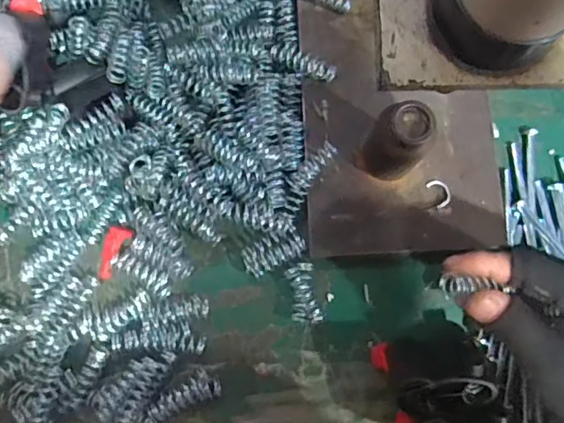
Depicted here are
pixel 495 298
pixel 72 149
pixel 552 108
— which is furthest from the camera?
pixel 552 108

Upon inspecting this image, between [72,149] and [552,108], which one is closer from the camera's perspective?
[72,149]

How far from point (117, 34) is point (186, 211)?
14.2cm

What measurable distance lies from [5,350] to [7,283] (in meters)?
0.05

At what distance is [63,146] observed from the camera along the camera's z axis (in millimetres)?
371

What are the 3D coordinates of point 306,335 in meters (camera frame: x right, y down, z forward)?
(0.018, 0.090, 0.384)

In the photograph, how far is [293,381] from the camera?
374 millimetres

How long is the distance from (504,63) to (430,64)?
2.7cm

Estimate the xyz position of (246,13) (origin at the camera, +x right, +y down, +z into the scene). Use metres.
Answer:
(-0.028, -0.156, 0.417)

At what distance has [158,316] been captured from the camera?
377 mm

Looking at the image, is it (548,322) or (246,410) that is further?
(246,410)

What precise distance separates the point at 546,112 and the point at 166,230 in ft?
1.00

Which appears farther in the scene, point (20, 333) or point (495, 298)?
point (20, 333)

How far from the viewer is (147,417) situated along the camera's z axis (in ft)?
1.17

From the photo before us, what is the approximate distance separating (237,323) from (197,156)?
4.97 inches

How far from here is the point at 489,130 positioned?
398mm

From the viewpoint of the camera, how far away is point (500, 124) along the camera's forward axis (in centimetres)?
41.4

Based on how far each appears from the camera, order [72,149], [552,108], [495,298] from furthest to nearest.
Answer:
[552,108] > [72,149] > [495,298]

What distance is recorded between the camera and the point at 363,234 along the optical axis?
38.6 centimetres

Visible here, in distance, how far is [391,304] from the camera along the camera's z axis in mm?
388

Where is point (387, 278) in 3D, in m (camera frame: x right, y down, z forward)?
(0.078, 0.049, 0.392)

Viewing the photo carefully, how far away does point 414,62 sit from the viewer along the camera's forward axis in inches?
7.80

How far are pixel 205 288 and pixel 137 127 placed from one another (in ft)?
0.41
